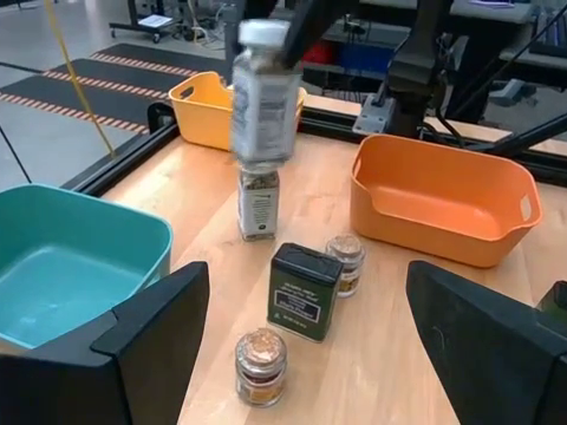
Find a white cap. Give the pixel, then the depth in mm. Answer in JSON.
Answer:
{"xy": [265, 33], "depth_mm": 271}

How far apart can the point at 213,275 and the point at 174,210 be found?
129mm

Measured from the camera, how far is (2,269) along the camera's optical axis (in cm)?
38.5

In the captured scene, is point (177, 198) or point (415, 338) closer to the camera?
point (415, 338)

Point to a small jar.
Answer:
[344, 262]

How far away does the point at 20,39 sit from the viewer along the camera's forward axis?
377.6 centimetres

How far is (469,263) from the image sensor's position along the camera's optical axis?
1.455 feet

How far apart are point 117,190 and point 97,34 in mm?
4347

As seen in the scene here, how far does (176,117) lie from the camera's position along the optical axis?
0.651 meters

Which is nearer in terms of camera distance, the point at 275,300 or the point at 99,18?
the point at 275,300

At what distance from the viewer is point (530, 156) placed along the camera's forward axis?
2.143 ft

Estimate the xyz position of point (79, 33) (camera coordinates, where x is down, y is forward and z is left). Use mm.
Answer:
(-1926, 4017, 2194)

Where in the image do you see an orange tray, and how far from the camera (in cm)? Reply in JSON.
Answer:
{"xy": [443, 197], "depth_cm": 54.4}

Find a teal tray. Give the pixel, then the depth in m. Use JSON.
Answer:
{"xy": [27, 266], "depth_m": 0.399}

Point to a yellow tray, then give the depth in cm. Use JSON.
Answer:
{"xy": [202, 109], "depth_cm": 57.7}

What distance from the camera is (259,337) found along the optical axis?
0.290 metres

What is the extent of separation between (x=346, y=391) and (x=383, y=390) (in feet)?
0.103

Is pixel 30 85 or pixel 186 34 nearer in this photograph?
pixel 30 85

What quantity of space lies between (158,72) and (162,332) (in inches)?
136.98

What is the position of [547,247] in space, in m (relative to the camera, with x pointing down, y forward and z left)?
(0.043, 0.484, -0.328)

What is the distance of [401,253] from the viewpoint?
1.503ft

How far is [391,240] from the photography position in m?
0.462

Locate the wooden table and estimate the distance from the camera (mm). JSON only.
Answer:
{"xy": [425, 390], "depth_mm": 326}
